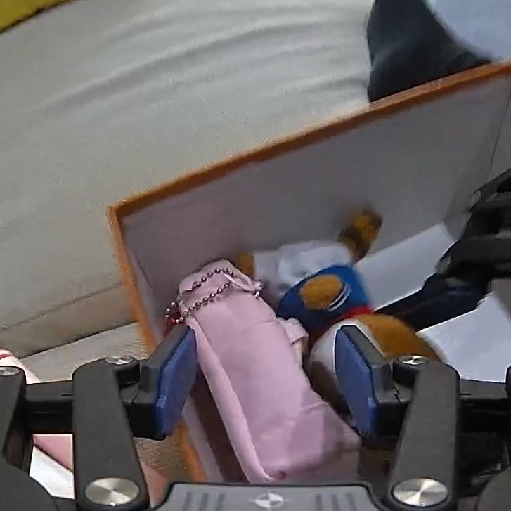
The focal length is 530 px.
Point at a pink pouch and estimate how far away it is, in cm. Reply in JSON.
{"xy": [286, 434], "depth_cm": 16.5}
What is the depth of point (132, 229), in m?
0.21
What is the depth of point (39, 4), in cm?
62.9
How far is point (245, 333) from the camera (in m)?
0.20
